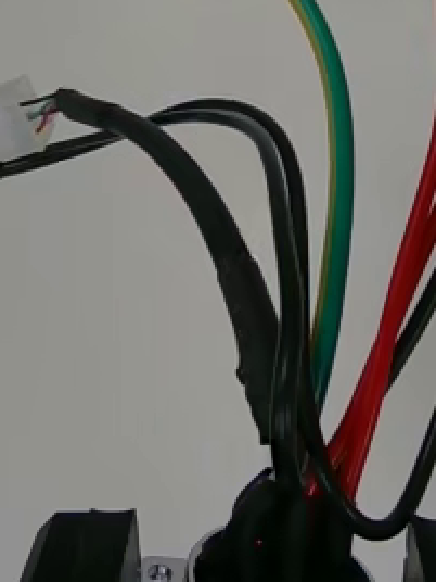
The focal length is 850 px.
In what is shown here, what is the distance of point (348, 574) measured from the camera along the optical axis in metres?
0.103

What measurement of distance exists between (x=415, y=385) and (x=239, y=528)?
0.279 m

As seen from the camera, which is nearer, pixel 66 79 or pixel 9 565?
pixel 9 565

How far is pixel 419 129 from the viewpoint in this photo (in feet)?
1.306

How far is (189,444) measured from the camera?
37.7cm

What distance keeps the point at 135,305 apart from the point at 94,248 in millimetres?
34

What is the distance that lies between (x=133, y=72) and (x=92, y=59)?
0.024 metres

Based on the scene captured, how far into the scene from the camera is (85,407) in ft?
1.271

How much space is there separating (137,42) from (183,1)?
33 mm

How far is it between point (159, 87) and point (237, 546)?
0.346 meters

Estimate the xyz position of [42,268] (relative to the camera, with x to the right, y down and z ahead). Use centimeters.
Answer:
(-8.1, -1.2, 40.6)

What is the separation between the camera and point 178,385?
0.384m

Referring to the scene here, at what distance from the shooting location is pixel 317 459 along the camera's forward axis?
0.328 ft

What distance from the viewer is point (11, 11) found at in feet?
1.462

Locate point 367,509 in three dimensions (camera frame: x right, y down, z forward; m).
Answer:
(0.062, 0.088, 0.361)

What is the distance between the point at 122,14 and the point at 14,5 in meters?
0.060

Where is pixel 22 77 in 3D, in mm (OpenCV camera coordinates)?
(-98, -108, 427)

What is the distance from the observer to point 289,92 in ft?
1.354

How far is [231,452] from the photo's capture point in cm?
37.4
